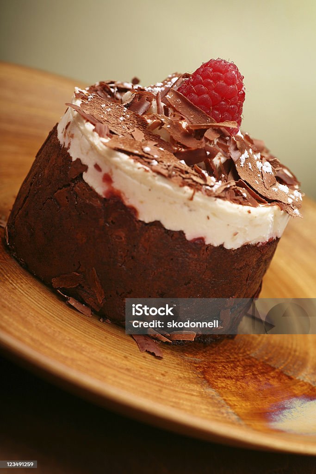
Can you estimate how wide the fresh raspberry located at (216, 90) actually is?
About 2.2 cm

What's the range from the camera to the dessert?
About 23.9 cm

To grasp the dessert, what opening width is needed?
About 8.9 cm

